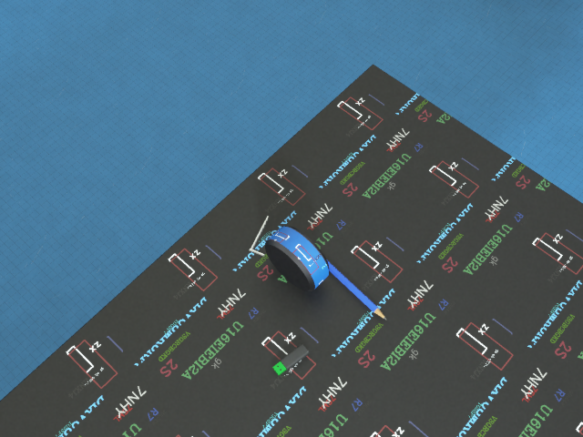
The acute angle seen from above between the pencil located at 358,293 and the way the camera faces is 42°.
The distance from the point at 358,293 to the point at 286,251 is 119 millimeters.
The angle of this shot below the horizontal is 61°.
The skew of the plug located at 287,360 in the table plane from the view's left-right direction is 38°.
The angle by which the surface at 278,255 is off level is 90°.
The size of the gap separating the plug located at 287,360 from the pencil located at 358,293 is 94 millimeters.
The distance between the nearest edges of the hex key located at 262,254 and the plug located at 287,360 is 131 millimeters.
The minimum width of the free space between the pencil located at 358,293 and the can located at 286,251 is 13 millimeters.
